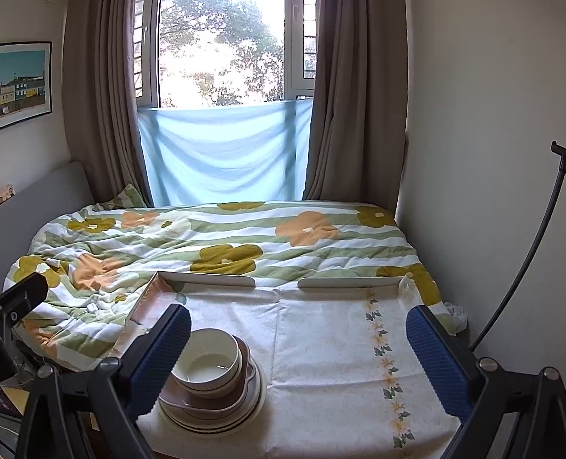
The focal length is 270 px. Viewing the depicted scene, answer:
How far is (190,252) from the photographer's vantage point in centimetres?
105.0

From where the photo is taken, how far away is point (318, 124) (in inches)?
53.74

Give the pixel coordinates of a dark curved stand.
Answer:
(540, 235)

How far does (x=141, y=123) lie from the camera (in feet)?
4.827

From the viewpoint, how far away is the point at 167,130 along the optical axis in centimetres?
151.3

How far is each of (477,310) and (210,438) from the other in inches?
35.72

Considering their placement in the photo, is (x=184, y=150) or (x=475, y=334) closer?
(x=475, y=334)

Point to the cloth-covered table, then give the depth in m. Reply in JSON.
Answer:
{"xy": [330, 345], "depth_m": 0.470}

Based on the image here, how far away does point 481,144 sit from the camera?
68.8cm

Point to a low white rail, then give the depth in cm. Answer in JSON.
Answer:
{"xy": [209, 279], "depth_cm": 61.8}

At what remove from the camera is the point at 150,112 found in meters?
1.446

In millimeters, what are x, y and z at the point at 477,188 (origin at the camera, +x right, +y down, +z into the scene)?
(684, -149, 739)

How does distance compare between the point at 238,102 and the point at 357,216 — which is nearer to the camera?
the point at 357,216

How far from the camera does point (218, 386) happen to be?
0.296 metres

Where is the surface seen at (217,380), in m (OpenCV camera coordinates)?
(-0.087, 0.194, 0.292)

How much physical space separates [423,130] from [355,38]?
0.636 meters

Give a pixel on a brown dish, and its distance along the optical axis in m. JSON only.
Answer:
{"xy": [209, 403], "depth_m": 0.299}

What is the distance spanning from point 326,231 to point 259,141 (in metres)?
0.760

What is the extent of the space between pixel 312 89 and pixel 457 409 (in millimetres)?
1681

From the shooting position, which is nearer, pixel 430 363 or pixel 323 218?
pixel 430 363

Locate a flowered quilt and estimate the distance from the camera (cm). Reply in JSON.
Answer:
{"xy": [218, 241], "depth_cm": 114.6}

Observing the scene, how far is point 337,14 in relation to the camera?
1.048 metres

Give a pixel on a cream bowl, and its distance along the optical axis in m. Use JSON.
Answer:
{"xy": [205, 360], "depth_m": 0.390}
